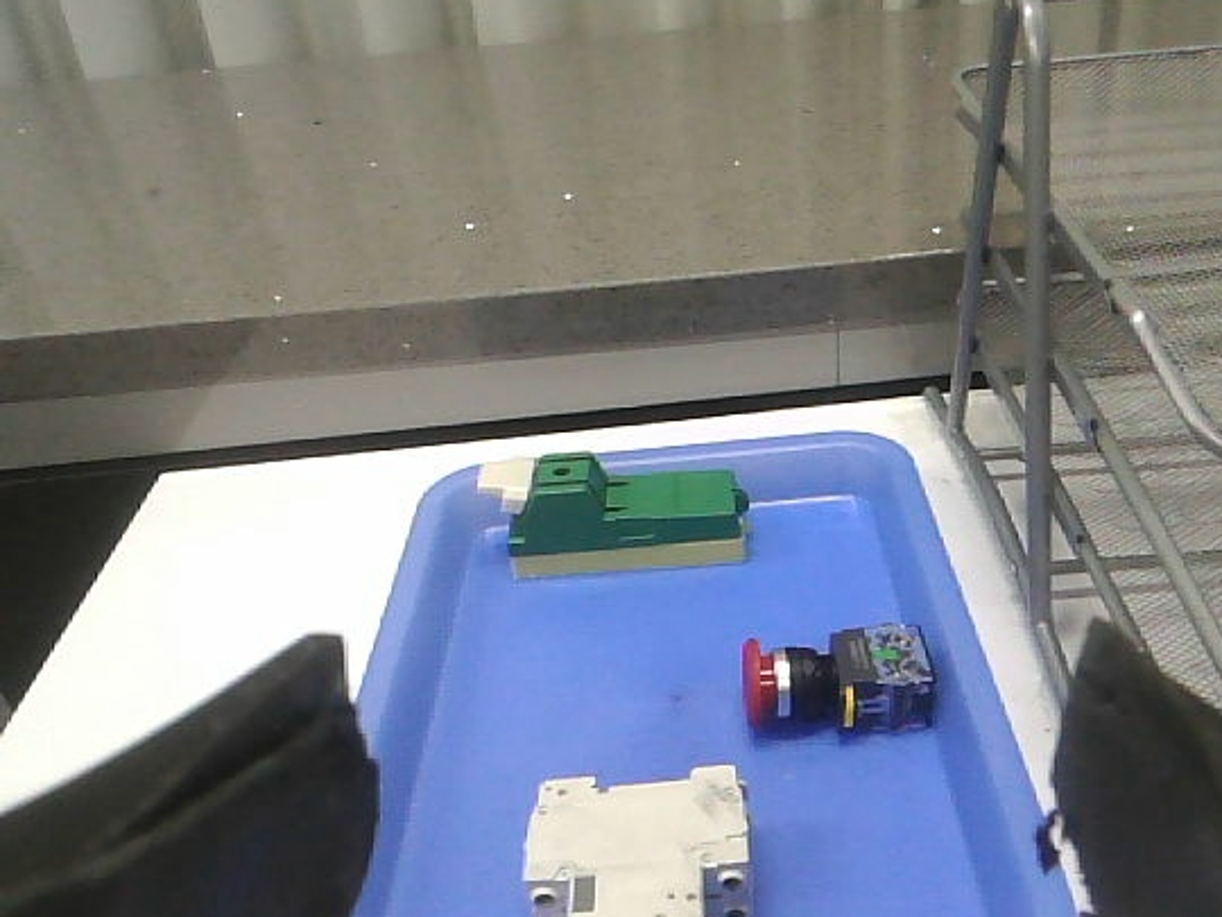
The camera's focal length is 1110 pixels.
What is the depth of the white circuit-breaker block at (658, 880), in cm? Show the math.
Actual size ≈ 7.4 cm
Opposite edges: (529, 892), (752, 873)
Apparent size = √((752 − 529)² + (892 − 873)²) = 224 px
Depth = focal length × actual size / apparent size = 1110 × 7.4 / 224 = 36.7 cm
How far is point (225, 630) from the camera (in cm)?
54.9
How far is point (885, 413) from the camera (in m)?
0.671
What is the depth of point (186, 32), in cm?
112.7
